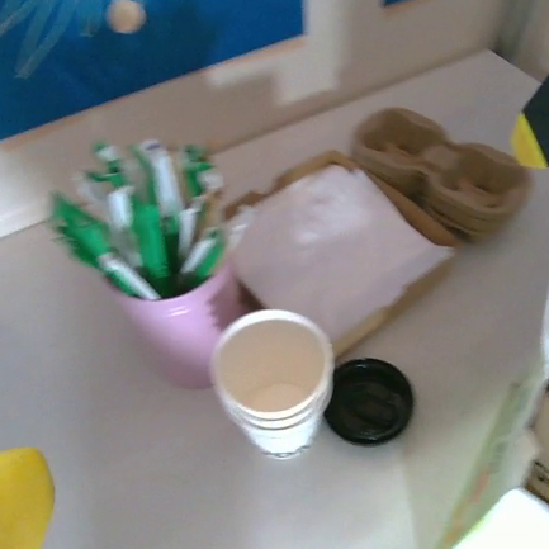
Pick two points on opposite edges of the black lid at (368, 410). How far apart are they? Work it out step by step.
Real size ≈ 8.6 cm
Edges: (360, 445), (380, 361)
Size in pixels = sqrt((380 - 360)^2 + (445 - 361)^2) = 86 px
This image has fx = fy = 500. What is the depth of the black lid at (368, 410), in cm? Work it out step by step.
Depth = focal length * real size / size in pixels = 500 * 8.6 / 86 = 50.0 cm
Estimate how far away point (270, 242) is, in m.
0.586
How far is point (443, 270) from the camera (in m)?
0.551
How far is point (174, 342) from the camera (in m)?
0.443
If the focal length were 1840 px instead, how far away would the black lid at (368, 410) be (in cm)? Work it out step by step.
Depth = focal length * real size / size in pixels = 1840 * 8.6 / 86 = 184.0 cm
